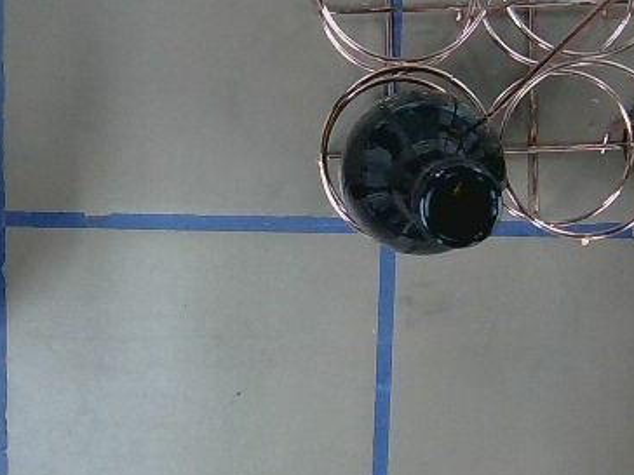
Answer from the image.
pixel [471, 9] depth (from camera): 17.4 inches
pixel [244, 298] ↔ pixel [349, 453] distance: 4.7 inches
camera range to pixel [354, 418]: 20.3 inches
